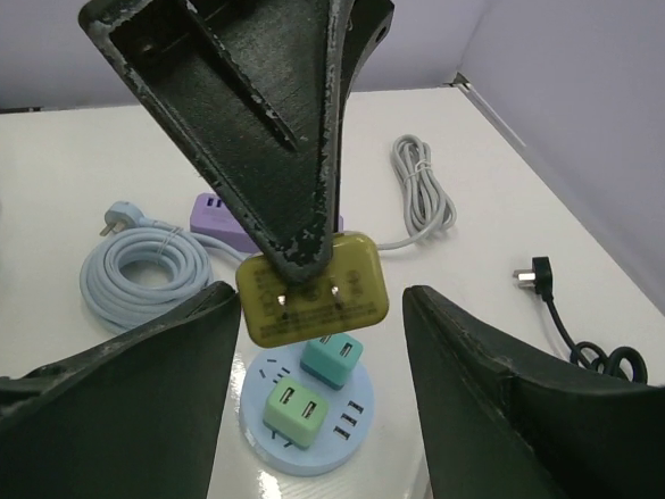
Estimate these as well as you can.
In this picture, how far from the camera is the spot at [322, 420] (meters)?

about 0.305 m

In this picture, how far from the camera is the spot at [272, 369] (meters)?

about 0.366 m

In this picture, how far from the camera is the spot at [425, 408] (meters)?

about 0.126 m

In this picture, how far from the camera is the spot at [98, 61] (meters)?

about 0.582 m

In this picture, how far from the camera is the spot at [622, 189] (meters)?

about 0.588 m

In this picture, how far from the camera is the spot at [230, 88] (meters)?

about 0.118 m

